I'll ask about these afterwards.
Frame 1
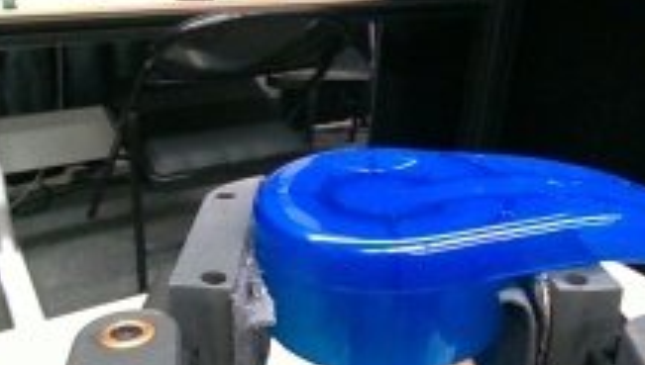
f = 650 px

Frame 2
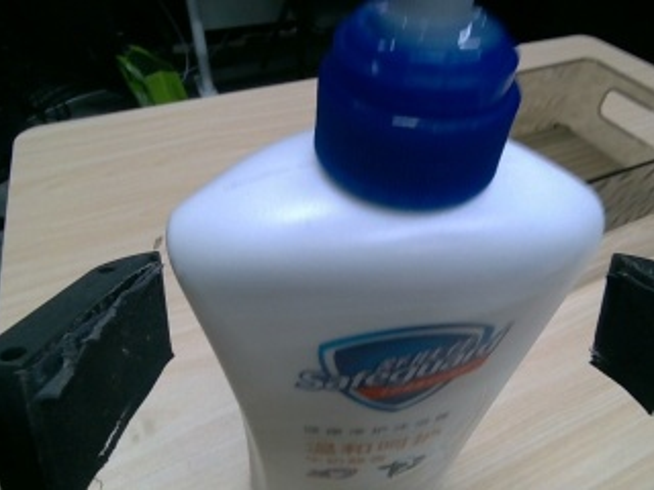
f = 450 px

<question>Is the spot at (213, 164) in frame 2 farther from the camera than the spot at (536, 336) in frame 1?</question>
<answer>Yes.</answer>
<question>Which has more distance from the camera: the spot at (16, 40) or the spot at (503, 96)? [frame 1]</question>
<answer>spot at (503, 96)</answer>
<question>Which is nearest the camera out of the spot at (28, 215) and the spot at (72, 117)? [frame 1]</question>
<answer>spot at (72, 117)</answer>
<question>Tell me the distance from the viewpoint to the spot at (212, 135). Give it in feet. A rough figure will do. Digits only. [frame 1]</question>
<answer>5</answer>
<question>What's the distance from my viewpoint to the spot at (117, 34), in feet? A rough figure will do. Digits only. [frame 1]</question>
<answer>4</answer>
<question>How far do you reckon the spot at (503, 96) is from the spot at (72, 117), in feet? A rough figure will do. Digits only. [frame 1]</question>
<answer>4</answer>
